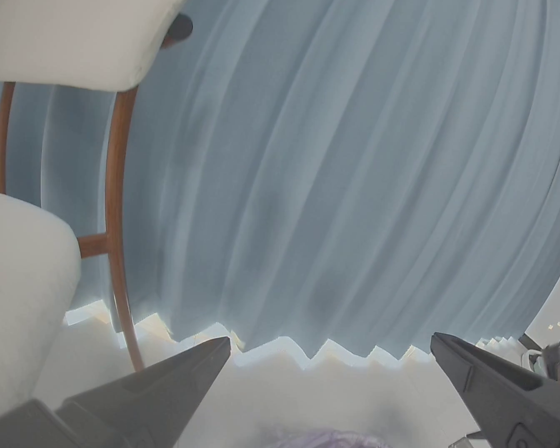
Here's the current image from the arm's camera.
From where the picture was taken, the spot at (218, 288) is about 593 mm away.
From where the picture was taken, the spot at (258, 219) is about 530 mm away.
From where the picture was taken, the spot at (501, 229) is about 539 mm away.
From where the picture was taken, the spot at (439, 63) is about 357 mm away.
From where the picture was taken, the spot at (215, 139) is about 393 mm away.
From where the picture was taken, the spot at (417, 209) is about 534 mm away.
